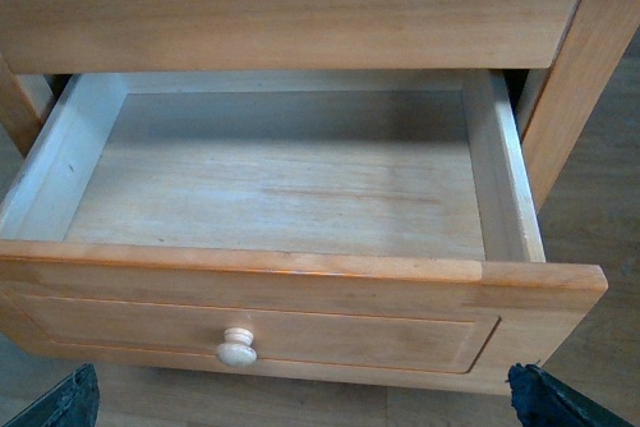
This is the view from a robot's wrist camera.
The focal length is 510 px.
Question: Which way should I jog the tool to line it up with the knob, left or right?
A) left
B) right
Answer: A

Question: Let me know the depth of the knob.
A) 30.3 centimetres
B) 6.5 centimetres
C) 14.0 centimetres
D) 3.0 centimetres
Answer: A

